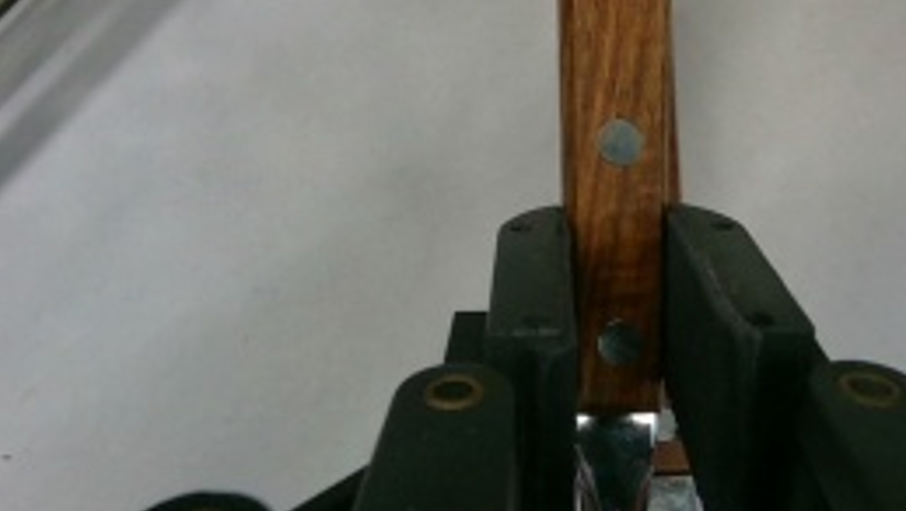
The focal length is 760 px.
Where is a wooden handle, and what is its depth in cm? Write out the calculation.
Location: (620, 26)
Edge pixels: (566, 105), (674, 104)
Size in pixels = √((674 - 566)² + (105 - 104)²) = 108 px
Actual size ≈ 1.2 cm
Depth = focal length · actual size / size in pixels = 760 · 1.2 / 108 = 8.4 cm
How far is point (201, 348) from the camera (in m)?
0.14
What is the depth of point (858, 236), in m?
0.16
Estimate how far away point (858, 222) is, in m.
0.16
